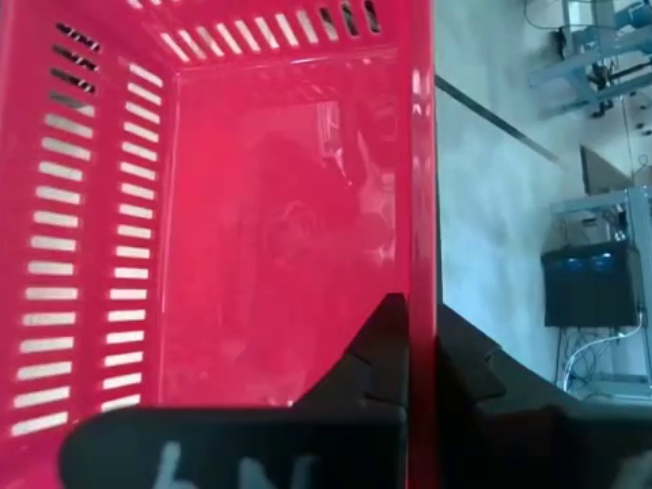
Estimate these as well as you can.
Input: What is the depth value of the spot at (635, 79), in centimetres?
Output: 279.6 cm.
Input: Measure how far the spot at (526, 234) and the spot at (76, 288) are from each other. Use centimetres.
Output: 265.3 cm.
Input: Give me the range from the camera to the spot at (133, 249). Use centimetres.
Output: 17.8 cm.
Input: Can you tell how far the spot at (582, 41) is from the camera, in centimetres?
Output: 282.9 cm.
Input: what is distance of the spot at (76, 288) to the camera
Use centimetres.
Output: 15.4 cm.
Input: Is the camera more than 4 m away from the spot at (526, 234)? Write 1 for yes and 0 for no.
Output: 0
